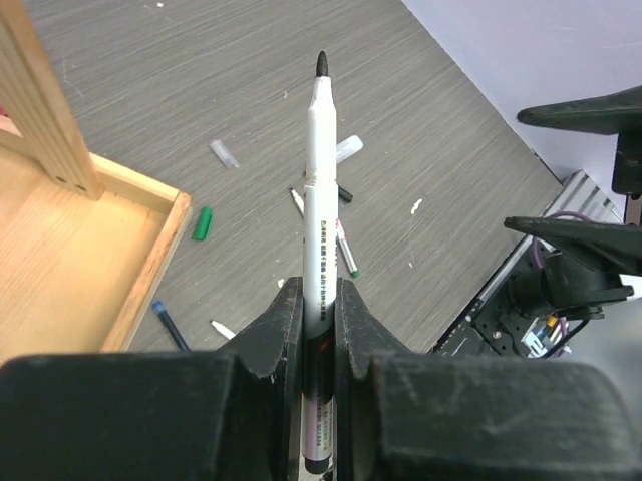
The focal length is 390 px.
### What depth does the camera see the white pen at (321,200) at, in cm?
11.1 cm

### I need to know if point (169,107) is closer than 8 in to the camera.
no

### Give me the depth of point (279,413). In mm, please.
69 mm

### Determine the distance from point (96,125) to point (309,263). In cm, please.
45.5 cm

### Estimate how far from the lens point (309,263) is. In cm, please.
11.6 cm

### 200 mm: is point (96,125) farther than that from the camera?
yes

